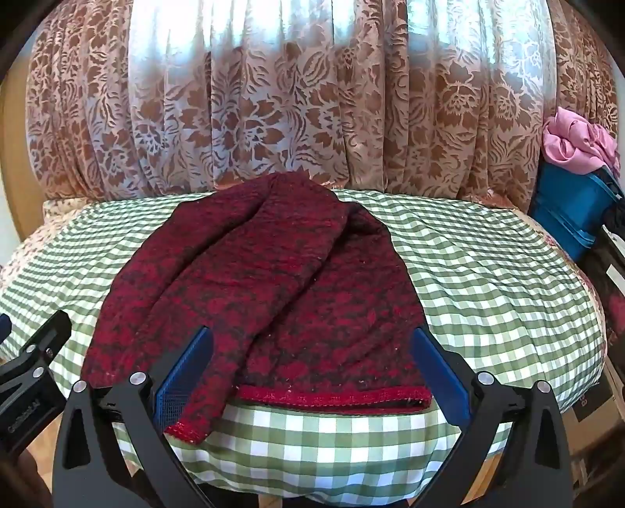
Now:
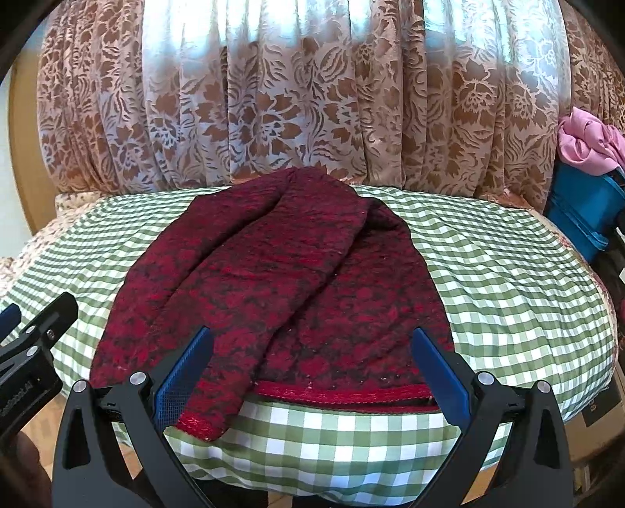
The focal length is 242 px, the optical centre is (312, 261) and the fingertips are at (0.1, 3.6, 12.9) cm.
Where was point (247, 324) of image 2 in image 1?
[228, 330]
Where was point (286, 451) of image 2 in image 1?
[270, 453]
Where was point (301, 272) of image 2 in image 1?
[281, 278]
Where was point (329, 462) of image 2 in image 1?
[313, 464]
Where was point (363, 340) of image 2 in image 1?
[342, 344]
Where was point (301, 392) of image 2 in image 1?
[282, 395]
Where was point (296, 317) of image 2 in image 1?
[275, 323]
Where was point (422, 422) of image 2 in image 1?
[403, 423]
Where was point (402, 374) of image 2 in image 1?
[380, 377]
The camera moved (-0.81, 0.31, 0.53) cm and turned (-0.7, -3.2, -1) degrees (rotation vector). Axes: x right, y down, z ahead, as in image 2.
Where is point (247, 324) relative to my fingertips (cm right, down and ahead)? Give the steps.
Match in image 1: (228, 330)
Lens distortion: small
Corrected for the turn = (228, 330) rotated by (0.7, 3.2, 1) degrees = (242, 324)
Disparity in x = 242 - 247 = -5 px, too small to triangulate
Depth ~ 18.6 cm
Right of the camera ~ -5.3 cm
Down from the camera ~ 5.1 cm
Offset = (right, down, depth) - fingertips = (-5.3, 5.1, 18.6) - (0.1, 3.6, 12.9) = (-5.4, 1.5, 5.7) cm
Is that point where the fingertips would close? no
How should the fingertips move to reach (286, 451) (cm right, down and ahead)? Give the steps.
Match in image 1: (270, 453)
Lens distortion: too large to triangulate
Depth ~ 14.7 cm
Right of the camera ~ -2.1 cm
Down from the camera ~ 15.2 cm
Offset = (right, down, depth) - fingertips = (-2.1, 15.2, 14.7) - (0.1, 3.6, 12.9) = (-2.2, 11.6, 1.8) cm
Is that point where the fingertips would close? no
